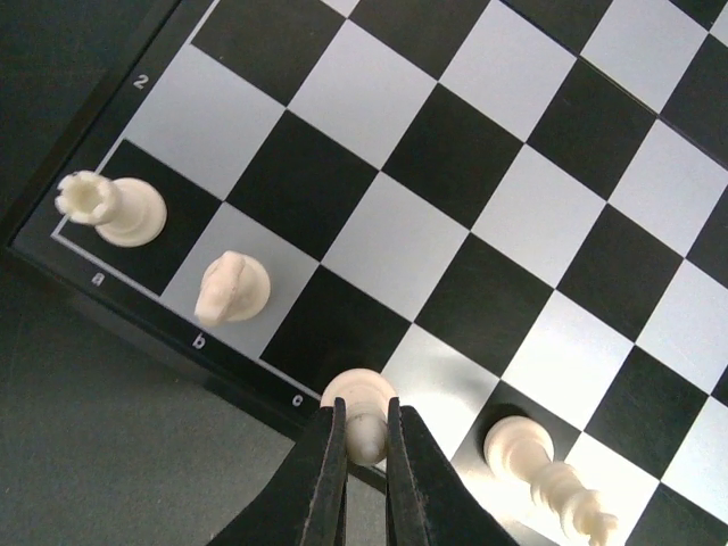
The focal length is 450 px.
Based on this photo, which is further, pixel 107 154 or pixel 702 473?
pixel 702 473

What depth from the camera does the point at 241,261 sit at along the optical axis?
0.10 m

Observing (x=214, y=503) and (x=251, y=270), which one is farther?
(x=214, y=503)

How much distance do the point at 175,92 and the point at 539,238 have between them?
11.2 cm

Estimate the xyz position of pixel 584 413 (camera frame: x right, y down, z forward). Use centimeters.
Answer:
(6.6, 4.2, 13.5)

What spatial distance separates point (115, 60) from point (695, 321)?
18.8cm

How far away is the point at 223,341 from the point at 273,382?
0.059 feet

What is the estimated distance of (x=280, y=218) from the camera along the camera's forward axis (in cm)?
12.5

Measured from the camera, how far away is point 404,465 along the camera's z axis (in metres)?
0.07

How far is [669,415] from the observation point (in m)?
0.14

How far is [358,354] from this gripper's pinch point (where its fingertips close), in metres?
0.03

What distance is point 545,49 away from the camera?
0.437 ft

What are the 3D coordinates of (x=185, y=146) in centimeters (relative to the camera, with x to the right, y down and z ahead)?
(-5.0, -3.6, 12.2)

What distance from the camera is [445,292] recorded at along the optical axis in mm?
130

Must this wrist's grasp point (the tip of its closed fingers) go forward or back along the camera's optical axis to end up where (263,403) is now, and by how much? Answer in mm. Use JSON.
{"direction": "forward", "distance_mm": 29}

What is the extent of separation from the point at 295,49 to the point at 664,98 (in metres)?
0.11

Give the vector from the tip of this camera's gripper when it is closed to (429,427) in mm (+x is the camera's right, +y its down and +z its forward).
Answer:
(18, 11, 34)

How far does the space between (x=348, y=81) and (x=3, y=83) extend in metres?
0.10

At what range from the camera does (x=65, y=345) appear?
13.3 cm

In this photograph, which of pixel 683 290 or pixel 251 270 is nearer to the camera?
pixel 251 270

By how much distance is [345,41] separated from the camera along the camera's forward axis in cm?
12.7

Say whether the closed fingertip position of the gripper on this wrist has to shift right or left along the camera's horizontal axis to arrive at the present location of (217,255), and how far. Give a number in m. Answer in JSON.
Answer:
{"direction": "left", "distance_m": 0.042}

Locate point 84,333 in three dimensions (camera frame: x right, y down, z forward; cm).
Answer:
(-8.5, 1.8, 13.4)

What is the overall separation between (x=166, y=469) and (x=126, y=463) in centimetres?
1.2

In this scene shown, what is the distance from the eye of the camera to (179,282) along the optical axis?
0.400 ft
